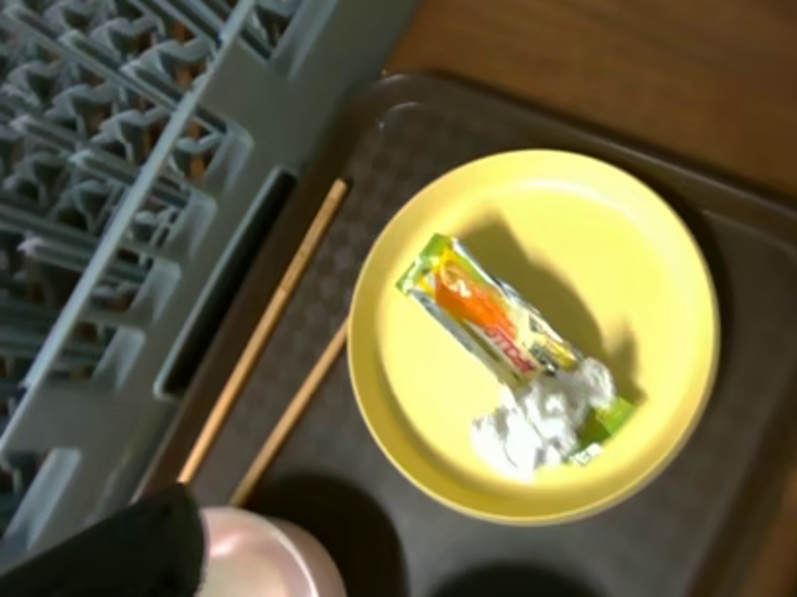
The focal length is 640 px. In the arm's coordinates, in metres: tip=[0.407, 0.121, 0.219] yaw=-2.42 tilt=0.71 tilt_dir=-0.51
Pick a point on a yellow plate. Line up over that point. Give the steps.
Yellow plate: at (561, 222)
Spot straight below the gripper: (617, 481)
Gap right in the picture ≈ -0.025 m
Gap up in the picture ≈ 0.130 m
Picture right, in the arm's axes = (cos(yaw), sin(yaw)) = (cos(-2.42), sin(-2.42)) = (-0.751, -0.661)
Picture up, in the arm's axes = (-sin(yaw), cos(yaw)) = (0.661, -0.751)
Move = gap right · picture right + gap up · picture up = -0.025 · (-0.751, -0.661) + 0.130 · (0.661, -0.751) = (0.105, -0.081) m
Goal = tip + move = (0.407, 0.121) + (0.105, -0.081) = (0.512, 0.040) m
Length of the move = √(0.105² + (-0.081)²) = 0.133 m
Lined up to begin with (within 0.02 m)? 0.133 ≥ 0.02, so no
